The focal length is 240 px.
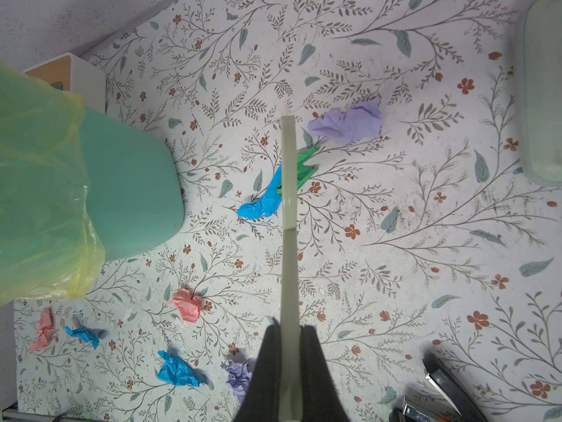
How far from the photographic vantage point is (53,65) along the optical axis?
47.7cm

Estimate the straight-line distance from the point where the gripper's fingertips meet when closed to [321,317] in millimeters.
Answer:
248

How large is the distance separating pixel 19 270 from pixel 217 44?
0.382 m

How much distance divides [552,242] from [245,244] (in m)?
0.364

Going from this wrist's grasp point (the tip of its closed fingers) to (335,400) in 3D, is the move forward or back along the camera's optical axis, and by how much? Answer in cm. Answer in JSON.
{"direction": "back", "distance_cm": 3.4}

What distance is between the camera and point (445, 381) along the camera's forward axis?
24.2 centimetres

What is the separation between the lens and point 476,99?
0.256 meters

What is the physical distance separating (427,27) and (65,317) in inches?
32.34

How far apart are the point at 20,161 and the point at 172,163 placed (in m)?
0.215

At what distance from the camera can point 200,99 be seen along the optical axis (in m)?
0.411

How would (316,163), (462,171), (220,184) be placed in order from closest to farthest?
(462,171) < (316,163) < (220,184)

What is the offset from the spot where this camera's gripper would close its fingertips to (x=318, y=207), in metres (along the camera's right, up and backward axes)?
(0.049, 0.053, -0.232)

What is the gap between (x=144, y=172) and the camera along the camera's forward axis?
35.1 cm

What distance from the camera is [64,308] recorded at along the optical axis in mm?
546

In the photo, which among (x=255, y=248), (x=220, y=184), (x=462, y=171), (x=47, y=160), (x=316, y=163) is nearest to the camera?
(x=47, y=160)

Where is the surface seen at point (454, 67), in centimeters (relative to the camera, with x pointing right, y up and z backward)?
(20.6, 15.9, -26.5)

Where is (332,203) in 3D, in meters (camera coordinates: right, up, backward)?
(0.071, 0.010, -0.319)

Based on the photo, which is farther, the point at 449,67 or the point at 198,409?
the point at 198,409

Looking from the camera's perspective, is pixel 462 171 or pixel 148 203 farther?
pixel 148 203

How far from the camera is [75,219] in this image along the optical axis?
25.4cm

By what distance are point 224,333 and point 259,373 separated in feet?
1.153

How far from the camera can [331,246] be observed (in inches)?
12.56

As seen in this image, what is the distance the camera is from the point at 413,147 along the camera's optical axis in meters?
0.281

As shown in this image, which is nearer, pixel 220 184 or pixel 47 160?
pixel 47 160

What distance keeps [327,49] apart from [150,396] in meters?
0.614

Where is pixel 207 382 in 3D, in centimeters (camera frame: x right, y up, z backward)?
(-11.7, -25.9, -39.3)

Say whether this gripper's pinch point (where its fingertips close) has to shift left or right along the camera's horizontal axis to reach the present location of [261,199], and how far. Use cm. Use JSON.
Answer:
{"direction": "left", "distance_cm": 3.2}
